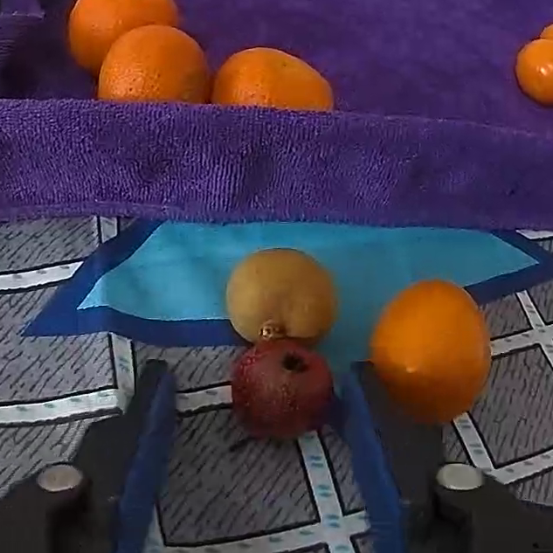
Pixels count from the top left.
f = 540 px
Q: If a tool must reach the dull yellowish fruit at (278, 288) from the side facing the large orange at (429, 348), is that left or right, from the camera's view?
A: right
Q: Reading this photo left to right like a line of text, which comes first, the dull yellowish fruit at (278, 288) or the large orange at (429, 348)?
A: the dull yellowish fruit
